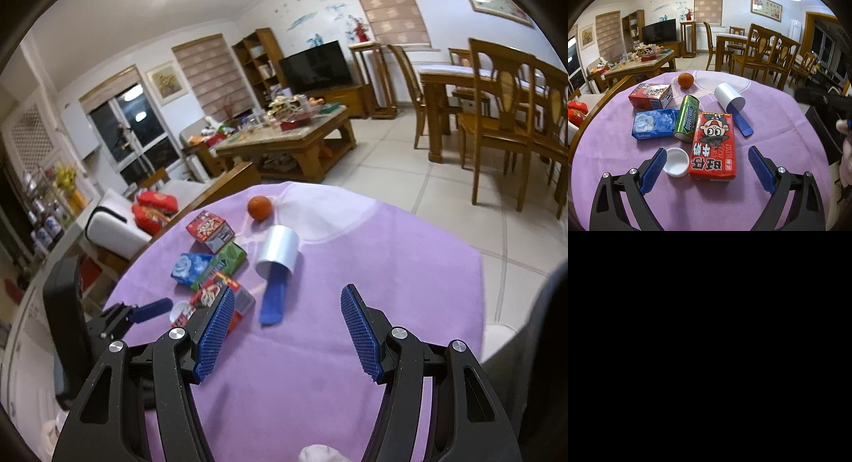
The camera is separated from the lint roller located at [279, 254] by 223 mm.
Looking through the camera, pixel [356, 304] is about 95 mm away.
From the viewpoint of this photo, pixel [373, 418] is 109 mm away.
